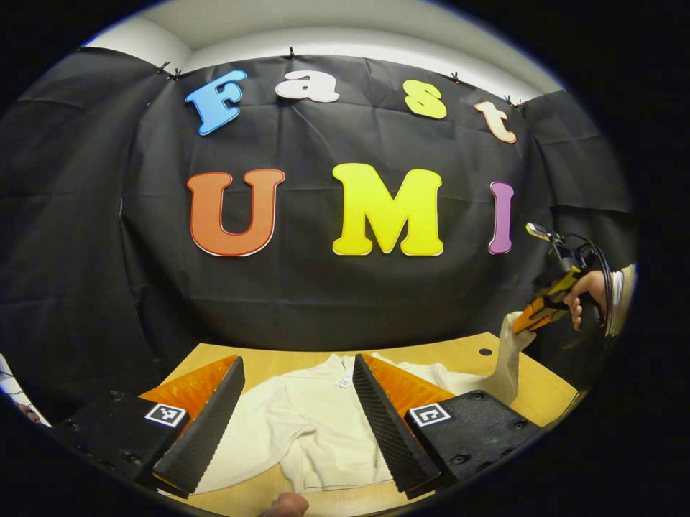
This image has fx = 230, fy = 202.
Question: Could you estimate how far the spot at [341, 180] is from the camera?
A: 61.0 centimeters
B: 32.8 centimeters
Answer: A

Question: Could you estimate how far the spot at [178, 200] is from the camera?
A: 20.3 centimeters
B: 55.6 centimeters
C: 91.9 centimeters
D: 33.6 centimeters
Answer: B

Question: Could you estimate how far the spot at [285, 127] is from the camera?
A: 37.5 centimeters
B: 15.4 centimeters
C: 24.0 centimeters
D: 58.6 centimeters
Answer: D

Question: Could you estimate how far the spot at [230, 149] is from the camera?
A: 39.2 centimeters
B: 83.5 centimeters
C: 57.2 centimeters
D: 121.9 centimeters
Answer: C

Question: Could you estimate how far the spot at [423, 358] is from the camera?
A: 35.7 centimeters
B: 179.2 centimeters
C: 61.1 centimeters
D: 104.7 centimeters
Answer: C

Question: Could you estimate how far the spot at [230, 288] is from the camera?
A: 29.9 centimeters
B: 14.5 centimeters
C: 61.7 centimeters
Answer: C

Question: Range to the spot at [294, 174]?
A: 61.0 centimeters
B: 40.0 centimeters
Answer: A

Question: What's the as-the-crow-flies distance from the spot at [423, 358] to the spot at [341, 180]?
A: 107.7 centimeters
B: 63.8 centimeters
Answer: B

